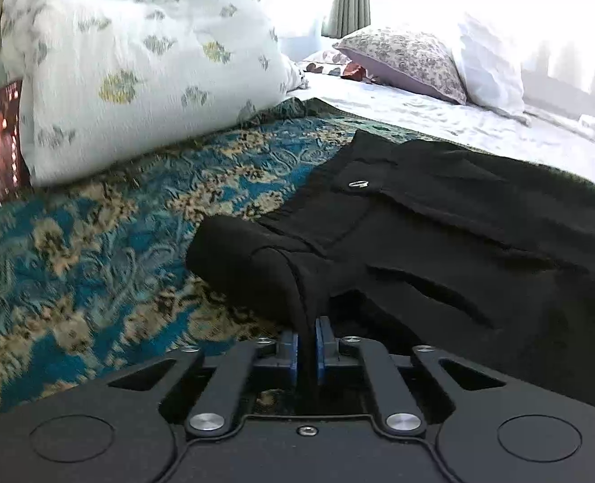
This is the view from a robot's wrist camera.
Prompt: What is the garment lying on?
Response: A patterned blue cloth

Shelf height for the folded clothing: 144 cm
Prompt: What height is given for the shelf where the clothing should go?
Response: 144 cm

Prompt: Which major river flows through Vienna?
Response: The Danube

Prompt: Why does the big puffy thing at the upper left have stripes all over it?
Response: It has flowers, not stripes.

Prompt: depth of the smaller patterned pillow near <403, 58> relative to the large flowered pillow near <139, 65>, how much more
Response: Around 20.1 inches.

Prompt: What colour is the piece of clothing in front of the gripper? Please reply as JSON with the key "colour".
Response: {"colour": "black"}

